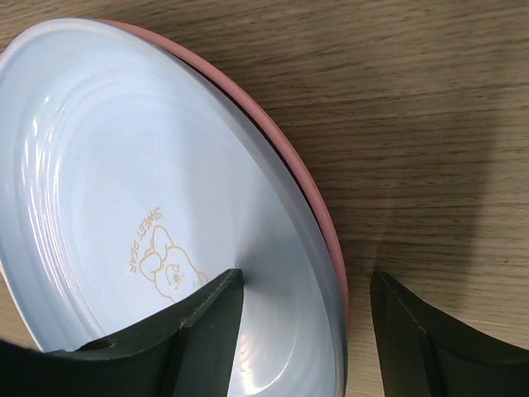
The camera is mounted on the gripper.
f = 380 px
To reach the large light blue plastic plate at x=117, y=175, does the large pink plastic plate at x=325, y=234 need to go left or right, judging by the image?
Left.
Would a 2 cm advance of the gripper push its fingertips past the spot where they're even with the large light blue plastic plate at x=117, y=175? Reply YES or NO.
NO.
